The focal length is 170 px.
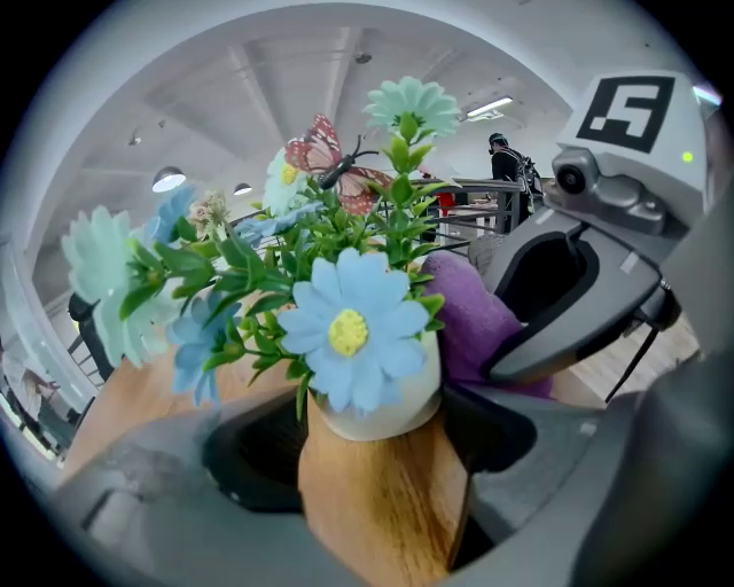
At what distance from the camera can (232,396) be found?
0.512ft
